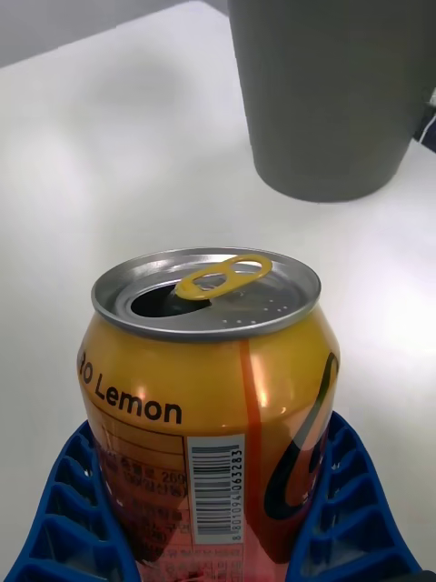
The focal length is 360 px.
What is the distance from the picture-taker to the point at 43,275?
355 millimetres

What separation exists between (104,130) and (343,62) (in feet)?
1.198

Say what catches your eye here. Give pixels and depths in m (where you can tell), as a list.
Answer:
- can (214, 401)
- gray bin (328, 95): 0.266 m

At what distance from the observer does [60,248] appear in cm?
37.4

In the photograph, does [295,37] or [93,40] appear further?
[93,40]

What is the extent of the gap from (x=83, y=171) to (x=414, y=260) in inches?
15.38

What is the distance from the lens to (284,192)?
0.376m

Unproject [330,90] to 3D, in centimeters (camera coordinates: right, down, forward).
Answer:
(8.6, -15.1, 26.2)

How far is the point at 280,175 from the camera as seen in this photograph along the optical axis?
1.184 ft

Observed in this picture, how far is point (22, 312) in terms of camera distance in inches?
12.99

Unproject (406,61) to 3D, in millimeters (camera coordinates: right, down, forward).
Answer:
(132, -160, 243)

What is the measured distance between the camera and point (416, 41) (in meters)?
0.232

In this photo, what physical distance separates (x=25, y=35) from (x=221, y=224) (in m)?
0.665

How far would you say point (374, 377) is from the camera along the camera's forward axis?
0.258m

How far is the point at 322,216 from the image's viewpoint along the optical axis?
13.94 inches

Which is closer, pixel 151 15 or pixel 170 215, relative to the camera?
pixel 170 215

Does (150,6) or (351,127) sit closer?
(351,127)

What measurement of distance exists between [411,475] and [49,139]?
56.4cm
